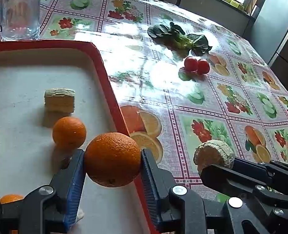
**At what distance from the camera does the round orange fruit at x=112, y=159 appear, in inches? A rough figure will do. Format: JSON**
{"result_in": 4}

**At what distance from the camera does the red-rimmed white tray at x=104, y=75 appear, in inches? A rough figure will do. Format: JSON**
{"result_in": 10}

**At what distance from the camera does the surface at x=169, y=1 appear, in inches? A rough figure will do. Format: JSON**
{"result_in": 54}

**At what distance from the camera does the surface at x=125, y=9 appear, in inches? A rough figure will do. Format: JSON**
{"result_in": 18}

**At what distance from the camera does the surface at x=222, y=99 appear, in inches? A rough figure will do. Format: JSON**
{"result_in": 15}

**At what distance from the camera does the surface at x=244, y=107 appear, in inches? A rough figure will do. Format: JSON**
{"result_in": 15}

